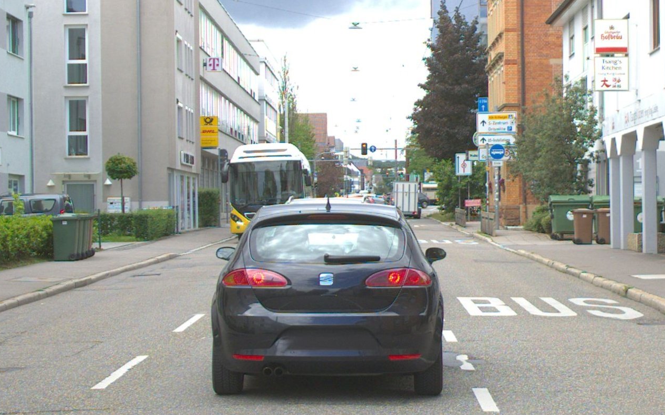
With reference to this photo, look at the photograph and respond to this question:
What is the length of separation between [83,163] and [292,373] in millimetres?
58162

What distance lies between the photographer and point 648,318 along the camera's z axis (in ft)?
74.3

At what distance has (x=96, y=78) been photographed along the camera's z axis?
2868 inches

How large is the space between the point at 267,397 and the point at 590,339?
648 centimetres

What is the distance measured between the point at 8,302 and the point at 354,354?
1360 cm

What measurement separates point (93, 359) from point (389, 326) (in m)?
5.25

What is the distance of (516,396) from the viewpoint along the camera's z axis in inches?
535

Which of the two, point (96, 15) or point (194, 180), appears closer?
point (96, 15)

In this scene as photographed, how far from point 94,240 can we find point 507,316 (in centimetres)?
2139

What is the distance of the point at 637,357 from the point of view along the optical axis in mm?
16913

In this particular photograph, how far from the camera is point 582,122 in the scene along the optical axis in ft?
193

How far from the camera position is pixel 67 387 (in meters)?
14.6

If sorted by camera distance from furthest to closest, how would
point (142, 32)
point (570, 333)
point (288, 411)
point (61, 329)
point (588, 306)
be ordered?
1. point (142, 32)
2. point (588, 306)
3. point (61, 329)
4. point (570, 333)
5. point (288, 411)

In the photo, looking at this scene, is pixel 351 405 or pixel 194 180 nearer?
pixel 351 405

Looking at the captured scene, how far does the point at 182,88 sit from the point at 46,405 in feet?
187

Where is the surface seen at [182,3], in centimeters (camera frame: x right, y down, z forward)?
(-577, -782, 6992)

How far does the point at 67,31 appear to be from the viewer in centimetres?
7008

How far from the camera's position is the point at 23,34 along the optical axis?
60.8 m

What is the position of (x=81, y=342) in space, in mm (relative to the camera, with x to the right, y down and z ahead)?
(-2656, 1420, 19219)

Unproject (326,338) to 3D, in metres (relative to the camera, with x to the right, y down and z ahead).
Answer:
(-0.04, 0.91, 12.64)

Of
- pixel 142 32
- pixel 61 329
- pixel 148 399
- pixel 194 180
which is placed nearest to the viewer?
pixel 148 399

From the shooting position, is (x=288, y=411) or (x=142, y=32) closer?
(x=288, y=411)

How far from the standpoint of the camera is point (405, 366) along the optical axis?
12.3m
